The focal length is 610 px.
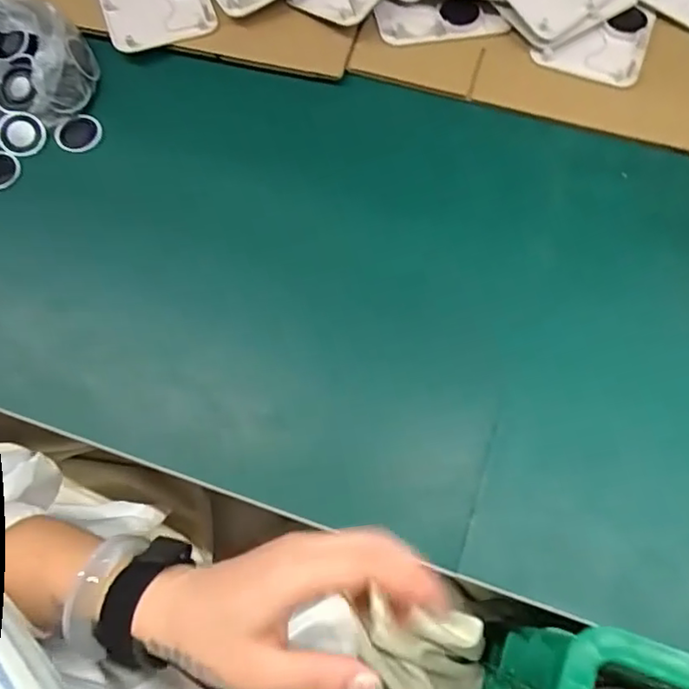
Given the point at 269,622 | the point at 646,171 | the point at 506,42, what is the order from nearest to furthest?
the point at 269,622, the point at 646,171, the point at 506,42

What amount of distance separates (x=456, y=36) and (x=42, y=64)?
376 mm

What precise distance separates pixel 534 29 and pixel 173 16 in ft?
1.097

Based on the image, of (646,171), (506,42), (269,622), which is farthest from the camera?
(506,42)

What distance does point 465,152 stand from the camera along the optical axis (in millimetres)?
551

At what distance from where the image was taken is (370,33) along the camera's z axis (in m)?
0.588

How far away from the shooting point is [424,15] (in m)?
0.584

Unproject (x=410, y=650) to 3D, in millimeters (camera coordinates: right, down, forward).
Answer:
(54, 247, 495)

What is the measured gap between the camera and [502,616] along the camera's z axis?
0.528 metres

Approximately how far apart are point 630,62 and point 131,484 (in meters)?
0.603

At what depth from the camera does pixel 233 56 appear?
57.2cm

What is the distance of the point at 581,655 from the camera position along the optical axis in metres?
0.340

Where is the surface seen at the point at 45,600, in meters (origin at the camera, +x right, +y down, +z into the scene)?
(-0.168, 0.143, 0.344)

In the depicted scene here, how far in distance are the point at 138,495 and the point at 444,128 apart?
44.4cm

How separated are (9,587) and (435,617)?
0.313 m

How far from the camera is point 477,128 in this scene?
0.554 metres

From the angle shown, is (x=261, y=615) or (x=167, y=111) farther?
(x=167, y=111)

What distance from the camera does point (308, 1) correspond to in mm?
580

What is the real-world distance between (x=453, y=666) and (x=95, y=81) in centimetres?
60.8

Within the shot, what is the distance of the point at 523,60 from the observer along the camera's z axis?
578 millimetres

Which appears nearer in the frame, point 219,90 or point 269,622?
point 269,622

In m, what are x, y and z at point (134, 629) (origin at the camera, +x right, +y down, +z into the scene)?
(-0.108, 0.147, 0.316)
